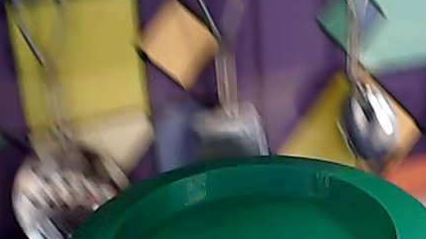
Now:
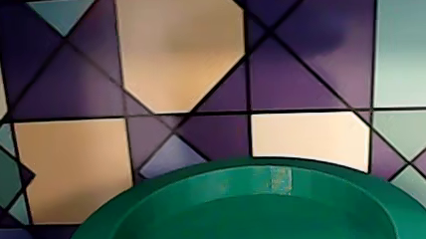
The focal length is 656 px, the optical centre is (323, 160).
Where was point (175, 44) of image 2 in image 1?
out of view
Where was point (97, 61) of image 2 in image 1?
out of view
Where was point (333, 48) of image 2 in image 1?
out of view
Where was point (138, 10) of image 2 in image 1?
out of view
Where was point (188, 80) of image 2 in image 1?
out of view
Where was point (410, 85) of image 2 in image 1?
out of view
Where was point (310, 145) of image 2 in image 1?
out of view
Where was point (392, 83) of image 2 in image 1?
out of view
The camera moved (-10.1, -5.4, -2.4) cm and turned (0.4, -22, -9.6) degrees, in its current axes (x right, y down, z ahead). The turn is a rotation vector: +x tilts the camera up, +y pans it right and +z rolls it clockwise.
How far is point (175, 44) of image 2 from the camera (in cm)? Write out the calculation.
Same point in image 1: out of view, so can't triangulate
Estimated depth ≈ 29.7 cm
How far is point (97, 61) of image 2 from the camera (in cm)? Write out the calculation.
Same point in image 1: out of view, so can't triangulate
Estimated depth ≈ 29.7 cm
